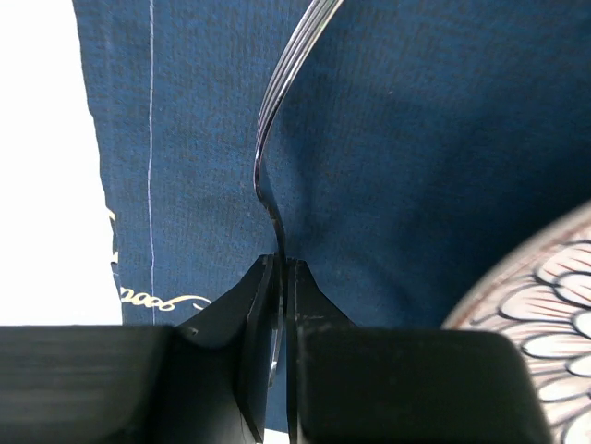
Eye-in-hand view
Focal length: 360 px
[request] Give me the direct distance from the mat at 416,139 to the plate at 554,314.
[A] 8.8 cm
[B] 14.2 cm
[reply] A
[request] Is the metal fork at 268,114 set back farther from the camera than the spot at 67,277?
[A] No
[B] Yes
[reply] A
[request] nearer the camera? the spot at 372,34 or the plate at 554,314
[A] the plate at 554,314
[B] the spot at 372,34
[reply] B
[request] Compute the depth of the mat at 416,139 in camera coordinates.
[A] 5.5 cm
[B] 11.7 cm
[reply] B
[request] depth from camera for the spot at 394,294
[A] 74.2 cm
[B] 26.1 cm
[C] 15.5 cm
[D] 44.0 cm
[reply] C
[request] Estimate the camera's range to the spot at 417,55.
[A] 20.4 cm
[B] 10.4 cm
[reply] B
